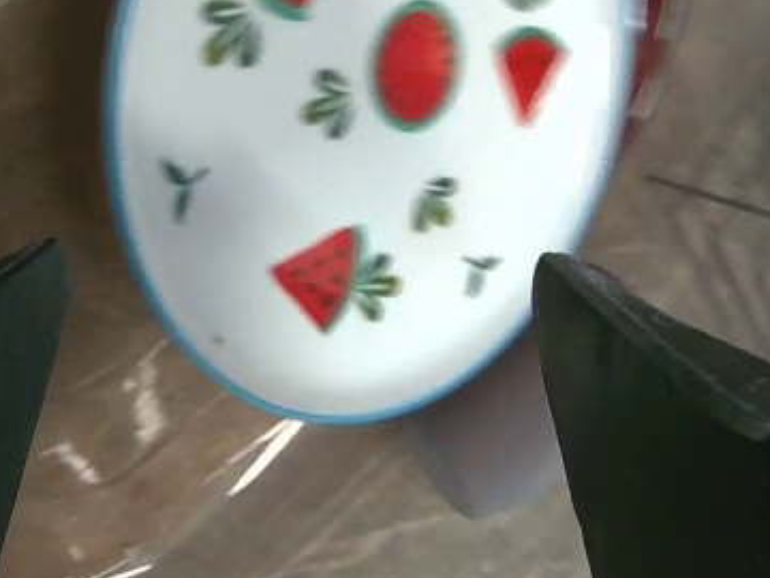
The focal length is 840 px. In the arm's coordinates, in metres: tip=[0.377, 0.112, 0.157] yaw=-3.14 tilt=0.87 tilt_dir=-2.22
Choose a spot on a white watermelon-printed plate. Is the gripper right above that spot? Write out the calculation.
White watermelon-printed plate: pixel (368, 75)
Where the gripper would land: (137, 180)
Error right in the image ≈ 0.082 m
Error up in the image ≈ 0.020 m
Image right, in the arm's axes = (cos(yaw), sin(yaw)) = (cos(-3.14), sin(-3.14)) = (-1.000, -0.002)
Image up, in the arm's axes = (-sin(yaw), cos(yaw)) = (0.002, -1.000)
Move = error right × image right + error up × image up = 0.082 × (-1.000, -0.002) + 0.020 × (0.002, -1.000) = (-0.082, -0.020) m
New position = tip + move = (0.377, 0.112) + (-0.082, -0.020) = (0.295, 0.092) m
Length of the move = √((-0.082)² + (-0.020)²) = 0.084 m
Lined up (within 0.02 m)? 0.084 ≥ 0.02, so no
